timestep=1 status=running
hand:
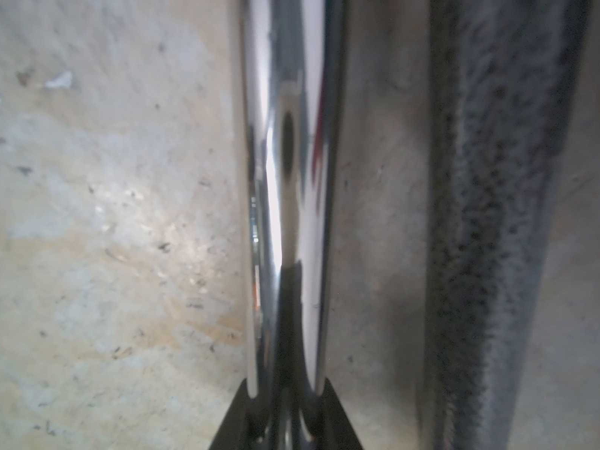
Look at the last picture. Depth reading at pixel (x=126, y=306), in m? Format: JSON {"value_m": 0.080}
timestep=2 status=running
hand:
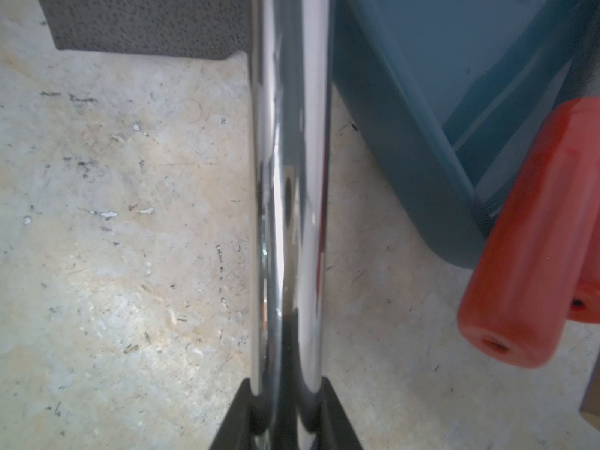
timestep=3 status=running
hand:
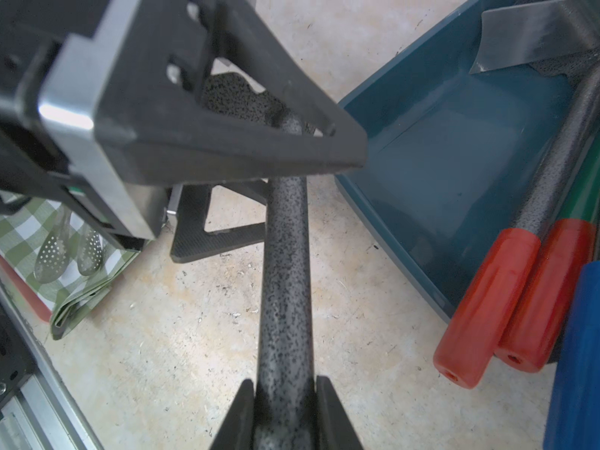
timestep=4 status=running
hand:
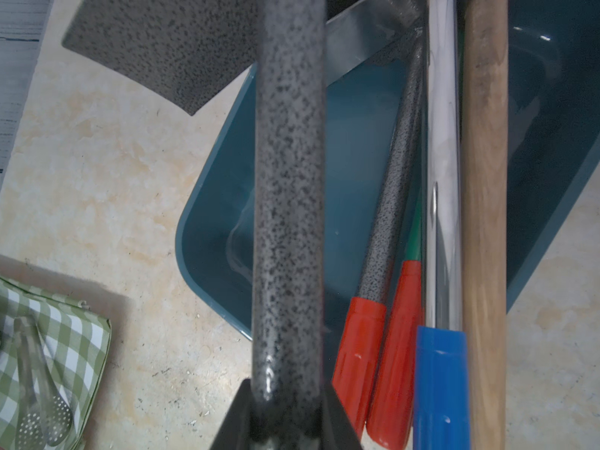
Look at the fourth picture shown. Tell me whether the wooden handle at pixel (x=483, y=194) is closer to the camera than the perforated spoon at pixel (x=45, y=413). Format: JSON {"value": true}
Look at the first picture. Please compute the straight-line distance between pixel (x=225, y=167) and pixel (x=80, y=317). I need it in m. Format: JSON {"value_m": 0.070}
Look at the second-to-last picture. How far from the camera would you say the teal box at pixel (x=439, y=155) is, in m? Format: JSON {"value_m": 0.286}
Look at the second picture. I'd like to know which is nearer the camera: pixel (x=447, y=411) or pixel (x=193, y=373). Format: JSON {"value": "pixel (x=193, y=373)"}
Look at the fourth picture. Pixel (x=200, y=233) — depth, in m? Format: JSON {"value_m": 0.234}
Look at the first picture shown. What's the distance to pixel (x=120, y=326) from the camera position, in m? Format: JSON {"value_m": 0.082}
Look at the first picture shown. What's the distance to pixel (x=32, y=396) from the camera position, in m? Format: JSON {"value_m": 0.088}
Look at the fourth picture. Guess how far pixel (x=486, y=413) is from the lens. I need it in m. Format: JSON {"value_m": 0.139}
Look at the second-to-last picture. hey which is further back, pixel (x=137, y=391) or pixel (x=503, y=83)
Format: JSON {"value": "pixel (x=503, y=83)"}
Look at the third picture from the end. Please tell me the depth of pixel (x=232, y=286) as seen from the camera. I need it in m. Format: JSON {"value_m": 0.157}
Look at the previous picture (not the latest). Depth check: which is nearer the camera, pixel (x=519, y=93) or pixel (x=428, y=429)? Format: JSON {"value": "pixel (x=428, y=429)"}
